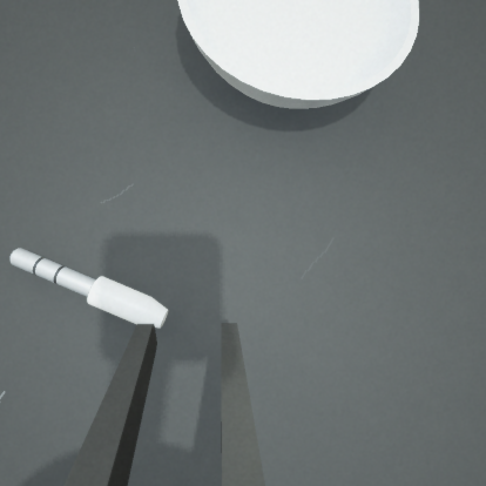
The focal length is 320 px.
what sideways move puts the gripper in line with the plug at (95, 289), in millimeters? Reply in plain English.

30 millimeters to the left or so.

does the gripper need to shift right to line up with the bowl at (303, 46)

Yes

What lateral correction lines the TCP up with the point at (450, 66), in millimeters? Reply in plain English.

112 millimeters to the right, roughly.

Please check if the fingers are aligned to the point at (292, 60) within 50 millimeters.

No

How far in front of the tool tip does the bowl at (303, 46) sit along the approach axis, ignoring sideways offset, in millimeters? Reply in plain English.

About 95 millimeters along the axis.

